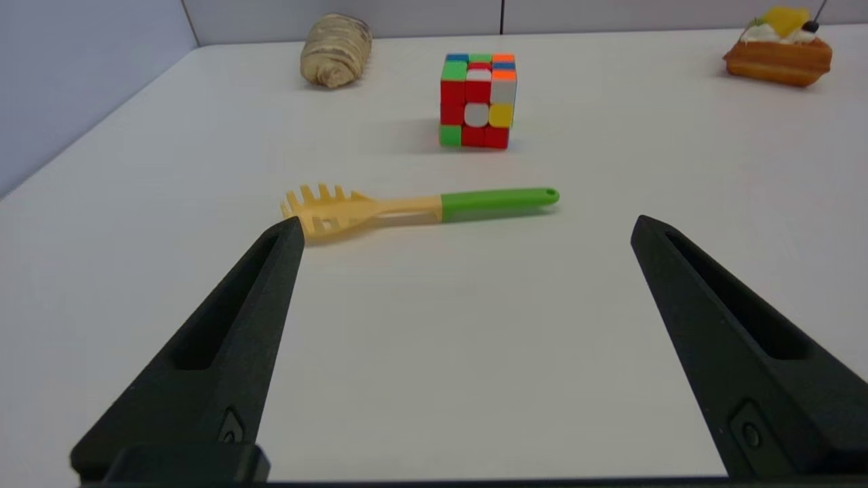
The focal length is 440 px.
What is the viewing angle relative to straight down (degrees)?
49
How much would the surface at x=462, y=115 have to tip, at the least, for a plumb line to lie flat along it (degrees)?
3
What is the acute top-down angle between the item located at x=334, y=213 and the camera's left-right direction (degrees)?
1
